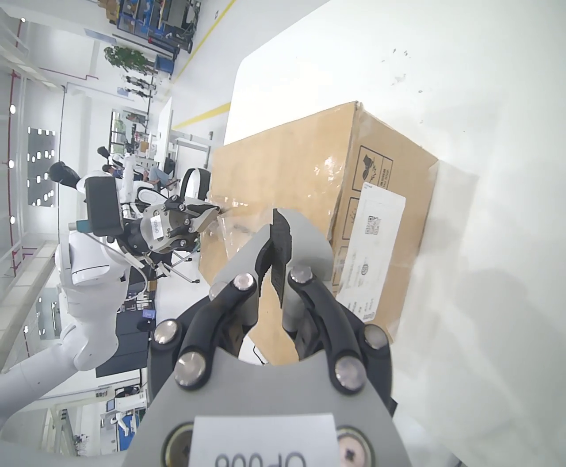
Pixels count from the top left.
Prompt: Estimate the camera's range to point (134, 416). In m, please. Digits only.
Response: 4.14

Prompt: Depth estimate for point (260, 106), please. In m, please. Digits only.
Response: 0.58

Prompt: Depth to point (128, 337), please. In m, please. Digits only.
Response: 4.44

